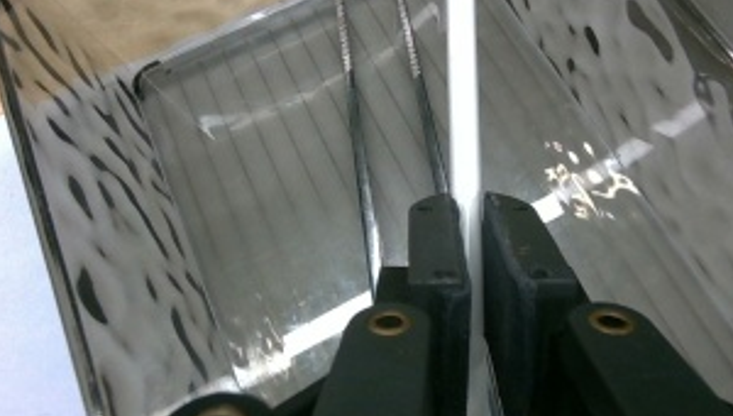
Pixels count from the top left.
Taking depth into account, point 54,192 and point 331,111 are 100 mm apart.
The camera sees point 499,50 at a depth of 201 mm.
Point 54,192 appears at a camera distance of 131 mm.
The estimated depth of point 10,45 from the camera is 146 mm.
